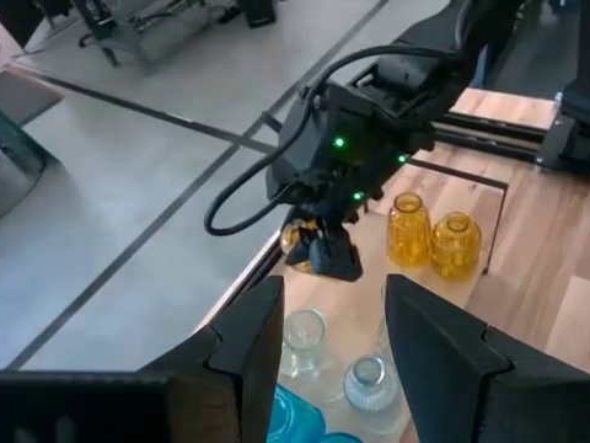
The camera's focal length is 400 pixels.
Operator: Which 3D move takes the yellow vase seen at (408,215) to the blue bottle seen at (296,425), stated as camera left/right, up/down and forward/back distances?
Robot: Left 14 centimeters, then down 20 centimeters, then back 12 centimeters
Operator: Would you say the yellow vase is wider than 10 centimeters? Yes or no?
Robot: No
